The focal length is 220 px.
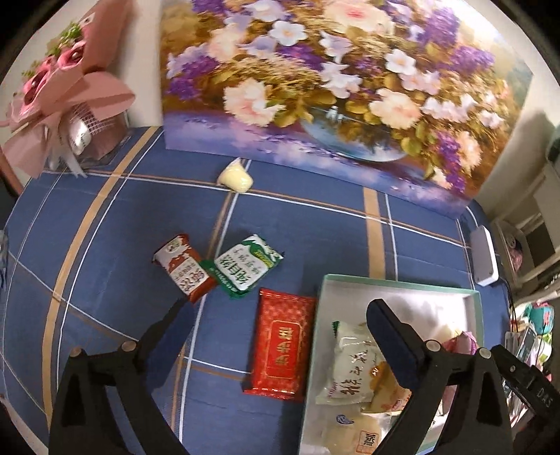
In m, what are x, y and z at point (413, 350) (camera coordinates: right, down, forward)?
(0.053, 0.043, 0.064)

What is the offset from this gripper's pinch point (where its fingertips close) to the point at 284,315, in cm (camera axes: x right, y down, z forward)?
(0.5, 4.4, 8.3)

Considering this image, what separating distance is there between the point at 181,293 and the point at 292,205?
182mm

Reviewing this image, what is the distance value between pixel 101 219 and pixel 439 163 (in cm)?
54.4

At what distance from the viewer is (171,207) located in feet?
0.882

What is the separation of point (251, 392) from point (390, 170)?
35.7 cm

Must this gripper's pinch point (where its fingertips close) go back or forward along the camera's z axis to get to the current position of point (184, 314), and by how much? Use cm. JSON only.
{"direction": "back", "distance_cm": 3.9}

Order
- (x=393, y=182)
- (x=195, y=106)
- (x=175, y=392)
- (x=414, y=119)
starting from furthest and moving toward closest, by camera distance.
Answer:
(x=393, y=182) → (x=195, y=106) → (x=414, y=119) → (x=175, y=392)

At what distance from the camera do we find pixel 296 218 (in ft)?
0.931

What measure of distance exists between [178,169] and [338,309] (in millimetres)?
306

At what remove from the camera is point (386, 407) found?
0.464ft

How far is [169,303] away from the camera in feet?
0.689

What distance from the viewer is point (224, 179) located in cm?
27.1

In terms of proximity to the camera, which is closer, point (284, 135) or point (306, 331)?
point (306, 331)

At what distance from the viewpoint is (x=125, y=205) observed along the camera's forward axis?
0.260 metres

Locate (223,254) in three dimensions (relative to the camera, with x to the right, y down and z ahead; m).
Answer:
(-0.053, 0.015, 0.201)

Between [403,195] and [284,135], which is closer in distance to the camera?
[284,135]

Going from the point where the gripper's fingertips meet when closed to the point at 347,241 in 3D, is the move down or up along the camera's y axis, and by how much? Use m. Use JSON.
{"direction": "up", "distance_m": 0.032}

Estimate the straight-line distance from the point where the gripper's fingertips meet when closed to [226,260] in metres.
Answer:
0.085

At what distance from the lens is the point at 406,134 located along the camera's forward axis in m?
0.248

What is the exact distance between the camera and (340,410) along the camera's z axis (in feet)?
0.512

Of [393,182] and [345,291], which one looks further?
[393,182]

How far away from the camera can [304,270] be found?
0.251m

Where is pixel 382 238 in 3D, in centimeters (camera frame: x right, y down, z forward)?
(15.1, -0.2, 28.8)

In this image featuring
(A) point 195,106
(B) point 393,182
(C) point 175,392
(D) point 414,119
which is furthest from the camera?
(B) point 393,182

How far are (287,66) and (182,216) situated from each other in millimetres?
242

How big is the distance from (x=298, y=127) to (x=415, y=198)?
24.1 cm
